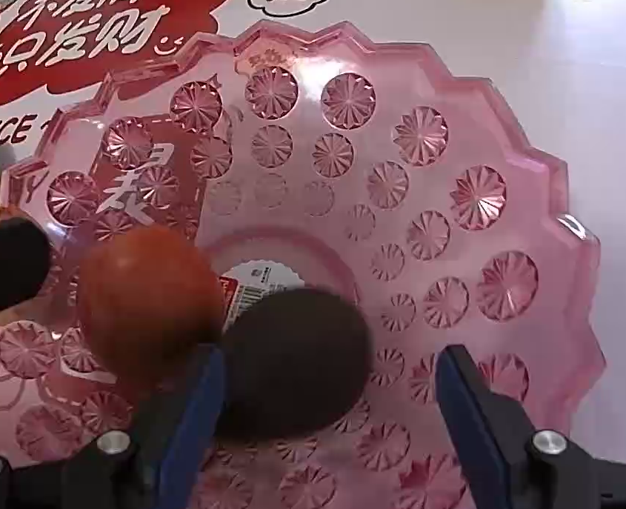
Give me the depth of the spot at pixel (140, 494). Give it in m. Approximately 0.068m
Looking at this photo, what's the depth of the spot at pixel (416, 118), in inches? Approximately 8.3in
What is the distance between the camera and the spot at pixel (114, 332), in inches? Approximately 6.5in
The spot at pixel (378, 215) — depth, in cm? Approximately 22.3cm
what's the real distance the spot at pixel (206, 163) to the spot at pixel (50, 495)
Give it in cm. Approximately 20.3cm
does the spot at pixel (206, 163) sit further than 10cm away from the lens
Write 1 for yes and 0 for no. 1
